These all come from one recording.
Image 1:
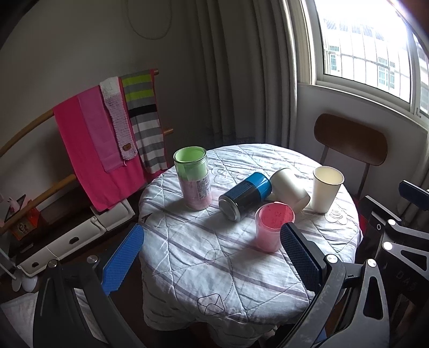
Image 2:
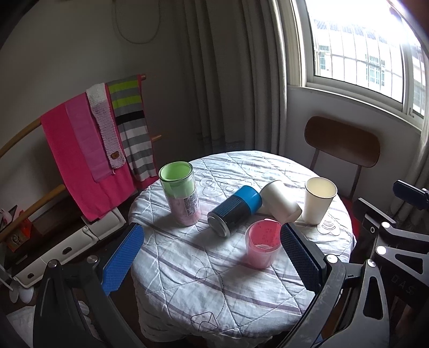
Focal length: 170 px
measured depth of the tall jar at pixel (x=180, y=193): 29.5 cm
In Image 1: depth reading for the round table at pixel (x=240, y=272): 23.2 cm
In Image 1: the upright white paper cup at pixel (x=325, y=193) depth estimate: 26.6 cm
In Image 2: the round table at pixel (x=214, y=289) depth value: 22.6 cm
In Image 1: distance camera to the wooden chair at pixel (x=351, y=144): 59.9 cm
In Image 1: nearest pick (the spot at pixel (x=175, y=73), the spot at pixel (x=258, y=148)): the spot at pixel (x=258, y=148)
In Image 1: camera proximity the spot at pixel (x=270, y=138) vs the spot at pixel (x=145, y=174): the spot at pixel (x=270, y=138)
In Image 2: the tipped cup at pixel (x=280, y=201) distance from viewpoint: 30.3 cm
